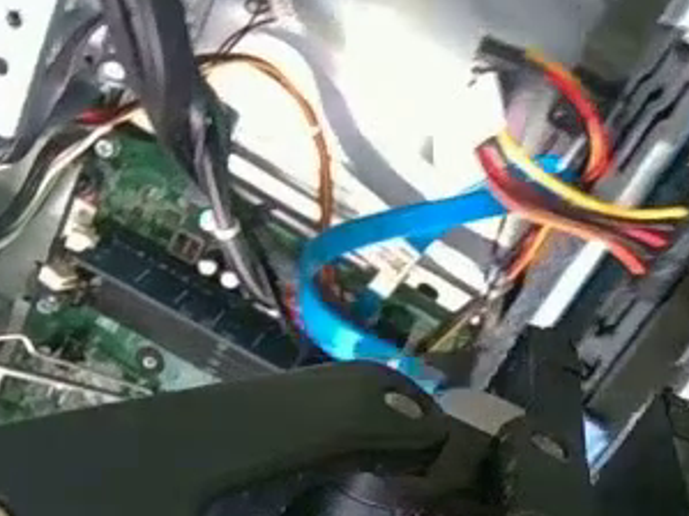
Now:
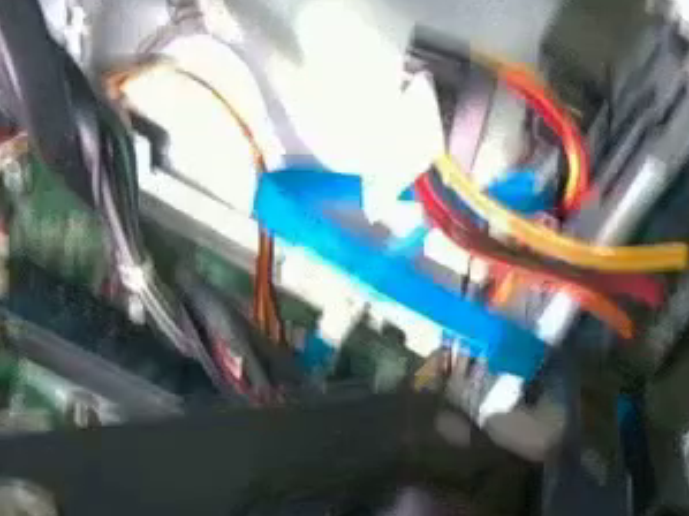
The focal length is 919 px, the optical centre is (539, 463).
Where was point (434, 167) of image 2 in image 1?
[495, 141]
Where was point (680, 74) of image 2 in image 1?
[683, 77]
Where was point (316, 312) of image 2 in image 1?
[371, 270]
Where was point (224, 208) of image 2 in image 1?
[282, 183]
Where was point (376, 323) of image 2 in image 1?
[414, 282]
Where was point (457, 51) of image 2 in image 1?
[515, 57]
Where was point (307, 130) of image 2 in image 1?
[360, 117]
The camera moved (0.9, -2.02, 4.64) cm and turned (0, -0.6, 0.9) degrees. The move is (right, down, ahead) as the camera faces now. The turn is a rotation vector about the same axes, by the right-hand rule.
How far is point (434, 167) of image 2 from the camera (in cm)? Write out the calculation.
Match in image 1: (495, 141)
Lens distortion: small
Without the rotation = (495, 141) rotated by (0, 0.6, -0.9) degrees = (500, 142)
Parallax in x = 500 - 434 = 66 px
Pixels from centre = 500 - 539 = -39 px
Depth = (focal length * move right - pixels from centre * move ahead) / parallax = (919 * 0.9 - (-39) * 4.64) / 66 = (827.1 - (-180.96)) / 66 = 1008.06 / 66 = 15.3 cm
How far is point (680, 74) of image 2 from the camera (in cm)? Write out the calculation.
Match in image 1: (683, 77)
Lens distortion: small
Without the rotation = (683, 77) rotated by (0, 0.6, -0.9) degrees = (687, 74)
Parallax in x = 687 - 680 = 7 px, too small to triangulate
Depth ~ 17.8 cm
